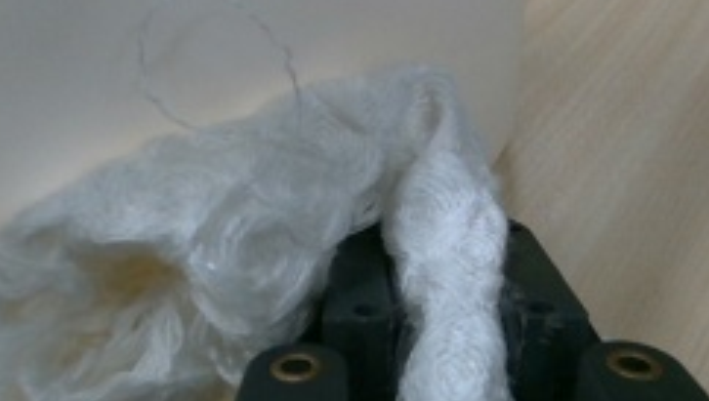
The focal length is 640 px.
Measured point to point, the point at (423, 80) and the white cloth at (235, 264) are 4cm apart.
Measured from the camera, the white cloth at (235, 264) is 8cm away.
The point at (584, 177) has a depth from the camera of 17cm.
